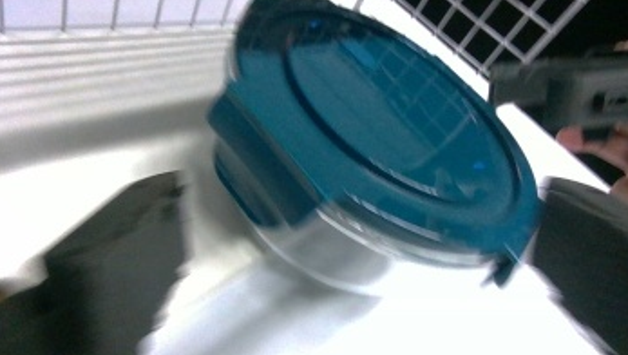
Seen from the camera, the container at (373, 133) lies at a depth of 15 centimetres.
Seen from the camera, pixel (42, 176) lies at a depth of 15 centimetres.
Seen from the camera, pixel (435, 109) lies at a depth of 18 centimetres.
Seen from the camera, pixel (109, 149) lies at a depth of 17 centimetres.
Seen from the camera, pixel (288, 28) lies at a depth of 17 centimetres.
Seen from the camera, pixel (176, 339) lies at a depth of 15 centimetres.
